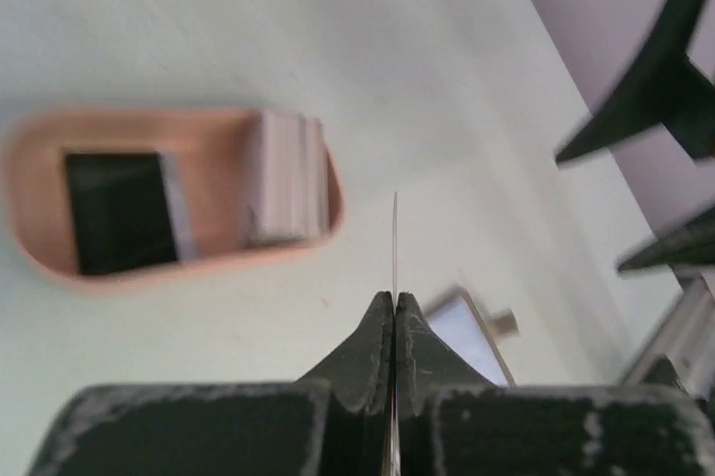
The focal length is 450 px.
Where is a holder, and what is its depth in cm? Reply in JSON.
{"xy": [25, 194], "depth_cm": 25.4}
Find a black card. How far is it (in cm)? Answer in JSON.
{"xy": [120, 210], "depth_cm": 28.1}
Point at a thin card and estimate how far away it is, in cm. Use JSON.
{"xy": [394, 238], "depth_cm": 39.8}
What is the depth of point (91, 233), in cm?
26.8
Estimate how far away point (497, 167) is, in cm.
50.6
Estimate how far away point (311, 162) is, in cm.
30.4
